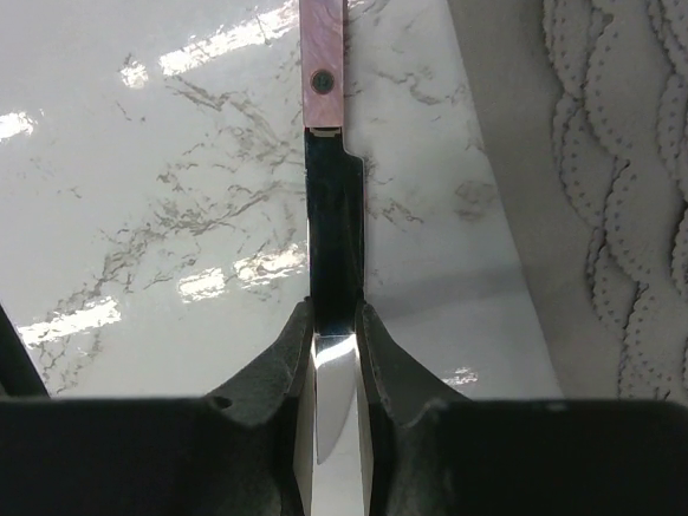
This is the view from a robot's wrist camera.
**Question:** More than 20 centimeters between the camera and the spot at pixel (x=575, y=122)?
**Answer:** no

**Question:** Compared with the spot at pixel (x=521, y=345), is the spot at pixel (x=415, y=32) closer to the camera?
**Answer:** yes

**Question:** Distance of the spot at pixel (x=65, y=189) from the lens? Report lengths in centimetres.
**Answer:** 14.9 centimeters

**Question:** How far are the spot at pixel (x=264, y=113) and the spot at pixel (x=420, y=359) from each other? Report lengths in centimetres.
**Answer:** 9.4 centimeters

